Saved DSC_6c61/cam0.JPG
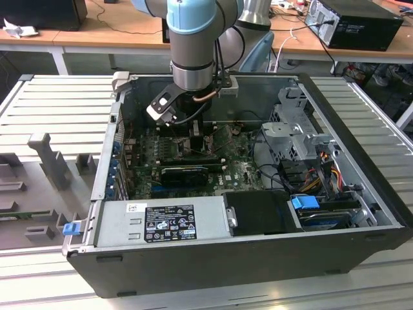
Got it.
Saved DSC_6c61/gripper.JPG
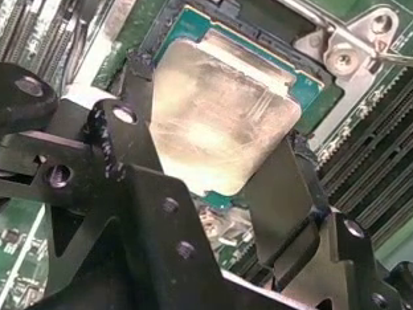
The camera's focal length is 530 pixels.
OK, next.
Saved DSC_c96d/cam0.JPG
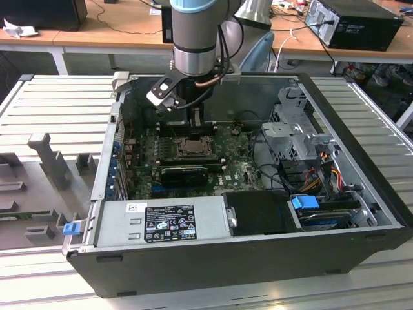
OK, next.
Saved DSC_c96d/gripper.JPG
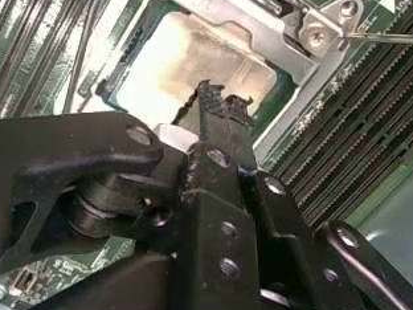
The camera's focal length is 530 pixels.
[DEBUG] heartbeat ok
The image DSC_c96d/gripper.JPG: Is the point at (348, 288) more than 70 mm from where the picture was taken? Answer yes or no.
Yes
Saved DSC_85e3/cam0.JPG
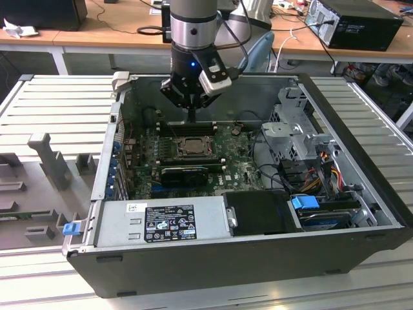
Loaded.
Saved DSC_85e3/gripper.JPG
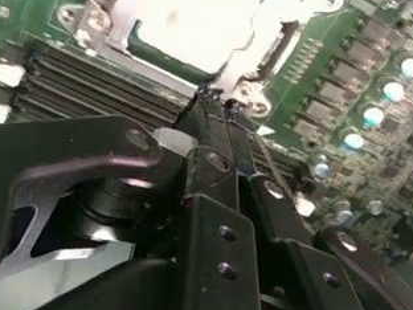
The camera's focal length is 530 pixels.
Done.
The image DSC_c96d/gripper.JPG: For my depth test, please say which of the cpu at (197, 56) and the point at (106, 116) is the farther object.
The cpu at (197, 56)
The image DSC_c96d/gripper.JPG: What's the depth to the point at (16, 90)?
179 mm
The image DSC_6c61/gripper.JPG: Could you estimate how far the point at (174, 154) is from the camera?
154 mm
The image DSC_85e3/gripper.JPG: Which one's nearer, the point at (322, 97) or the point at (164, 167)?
The point at (164, 167)
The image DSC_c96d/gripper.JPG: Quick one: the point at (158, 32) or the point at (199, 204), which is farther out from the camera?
The point at (158, 32)
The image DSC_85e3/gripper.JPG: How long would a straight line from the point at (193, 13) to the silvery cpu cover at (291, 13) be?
40 mm
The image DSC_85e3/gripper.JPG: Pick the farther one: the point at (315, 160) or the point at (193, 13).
The point at (315, 160)
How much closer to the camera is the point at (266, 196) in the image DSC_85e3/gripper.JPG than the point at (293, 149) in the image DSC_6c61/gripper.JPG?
27 mm
